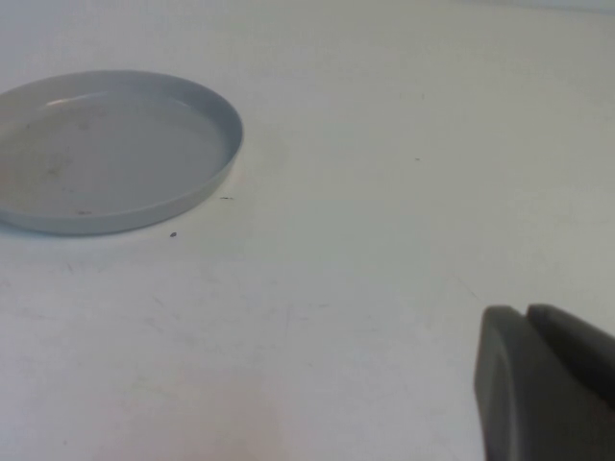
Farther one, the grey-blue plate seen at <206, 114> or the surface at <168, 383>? the grey-blue plate seen at <206, 114>
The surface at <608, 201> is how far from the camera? 387 mm
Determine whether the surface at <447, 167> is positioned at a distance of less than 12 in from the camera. nope
